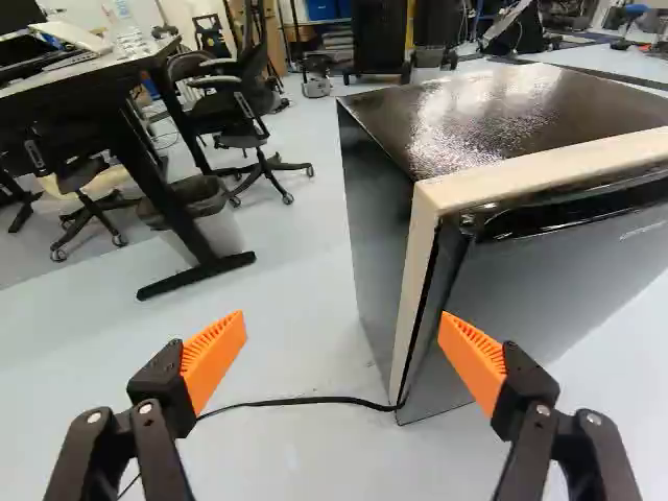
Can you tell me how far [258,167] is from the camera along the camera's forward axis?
5.597 feet

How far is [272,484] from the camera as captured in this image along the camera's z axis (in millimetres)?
691

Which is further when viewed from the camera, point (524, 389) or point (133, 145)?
point (133, 145)

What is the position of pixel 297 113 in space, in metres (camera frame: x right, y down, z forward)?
(-0.547, -1.750, 2.937)

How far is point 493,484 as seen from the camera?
2.159 feet

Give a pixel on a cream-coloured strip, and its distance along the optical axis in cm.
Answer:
(415, 272), 31.1 cm

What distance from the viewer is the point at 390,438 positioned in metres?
0.742

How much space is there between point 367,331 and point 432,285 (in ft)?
2.134

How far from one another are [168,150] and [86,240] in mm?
1385

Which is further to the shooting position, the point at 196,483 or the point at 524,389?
the point at 196,483

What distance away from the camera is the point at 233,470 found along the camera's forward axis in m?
0.720

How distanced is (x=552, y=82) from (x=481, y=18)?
7.223 m

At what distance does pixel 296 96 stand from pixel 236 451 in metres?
3.947

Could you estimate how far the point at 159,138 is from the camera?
2.780m

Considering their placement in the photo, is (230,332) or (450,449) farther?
(450,449)

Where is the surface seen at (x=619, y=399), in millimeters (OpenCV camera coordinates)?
(876, 439, 760)

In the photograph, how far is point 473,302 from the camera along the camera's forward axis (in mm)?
276

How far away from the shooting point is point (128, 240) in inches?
60.58
